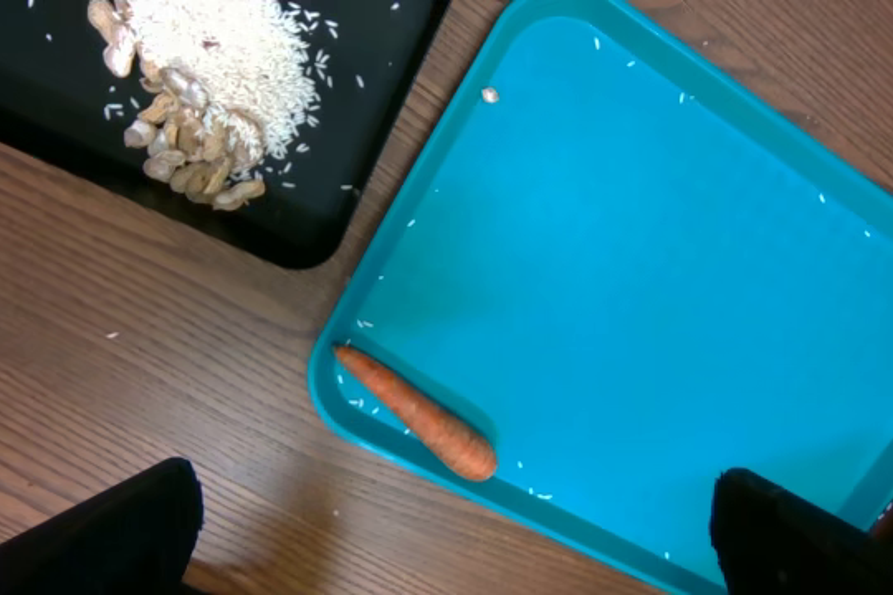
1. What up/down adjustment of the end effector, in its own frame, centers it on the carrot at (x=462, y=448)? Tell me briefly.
Shift 0.156 meters down.
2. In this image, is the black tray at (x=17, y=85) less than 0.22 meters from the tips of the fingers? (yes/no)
No
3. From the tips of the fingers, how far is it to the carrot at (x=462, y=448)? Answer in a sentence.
From the fingertips, the distance to the carrot comes to 0.242 meters.
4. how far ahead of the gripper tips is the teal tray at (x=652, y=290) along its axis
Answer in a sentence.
In the gripper's forward direction, the gap from the tips to the teal tray at (x=652, y=290) measures 0.244 meters.
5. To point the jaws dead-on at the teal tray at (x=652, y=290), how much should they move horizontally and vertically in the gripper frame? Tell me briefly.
Go 0.126 meters to the right and 0.076 meters down.
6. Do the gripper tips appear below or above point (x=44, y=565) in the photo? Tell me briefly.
The gripper tips appear above point (x=44, y=565) in the photo.
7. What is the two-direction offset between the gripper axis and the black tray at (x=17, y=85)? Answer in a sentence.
The gripper should go 0.239 meters to the left and 0.049 meters up.
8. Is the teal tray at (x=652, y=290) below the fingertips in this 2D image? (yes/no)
No.
